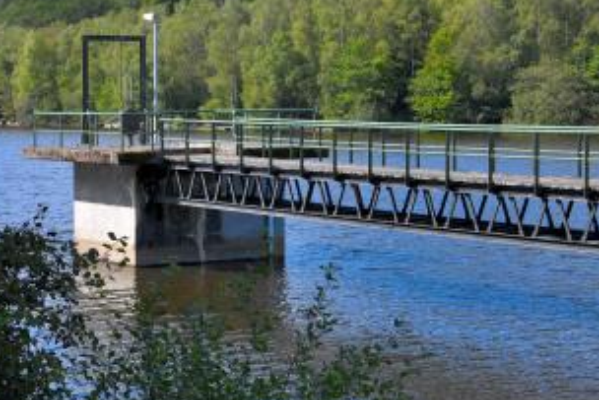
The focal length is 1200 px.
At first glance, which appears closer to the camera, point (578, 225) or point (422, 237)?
point (578, 225)

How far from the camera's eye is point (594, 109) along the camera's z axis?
81.2m

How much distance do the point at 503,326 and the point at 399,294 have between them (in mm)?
4187

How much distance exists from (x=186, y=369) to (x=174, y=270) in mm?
1954

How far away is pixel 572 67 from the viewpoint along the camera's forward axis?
81.3 meters

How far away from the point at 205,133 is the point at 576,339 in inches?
763

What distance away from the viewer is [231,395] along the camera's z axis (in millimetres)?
8350

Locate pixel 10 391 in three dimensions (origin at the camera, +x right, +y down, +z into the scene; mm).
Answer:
(-1695, 1127, 6982)

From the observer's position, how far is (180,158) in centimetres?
3406

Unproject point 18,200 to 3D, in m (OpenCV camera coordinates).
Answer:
(-10.99, 0.02, 46.33)

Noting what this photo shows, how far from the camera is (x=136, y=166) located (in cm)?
3454

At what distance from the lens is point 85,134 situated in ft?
120

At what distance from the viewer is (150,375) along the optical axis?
8.50m

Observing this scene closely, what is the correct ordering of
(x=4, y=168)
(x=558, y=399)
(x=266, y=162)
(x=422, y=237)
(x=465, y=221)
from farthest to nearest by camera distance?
(x=4, y=168), (x=422, y=237), (x=266, y=162), (x=465, y=221), (x=558, y=399)

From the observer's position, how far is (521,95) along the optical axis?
81.0m

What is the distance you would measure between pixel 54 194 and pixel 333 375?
41.5 meters

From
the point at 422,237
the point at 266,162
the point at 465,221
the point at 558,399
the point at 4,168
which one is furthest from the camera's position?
the point at 4,168

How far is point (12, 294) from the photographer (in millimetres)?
7981

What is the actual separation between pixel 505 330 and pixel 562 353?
2376mm

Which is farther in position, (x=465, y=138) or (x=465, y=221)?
(x=465, y=138)

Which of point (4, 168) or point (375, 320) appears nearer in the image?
point (375, 320)

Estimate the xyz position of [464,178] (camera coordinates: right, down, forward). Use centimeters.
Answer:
(341, -46, 2558)

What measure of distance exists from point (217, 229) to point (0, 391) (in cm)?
2844
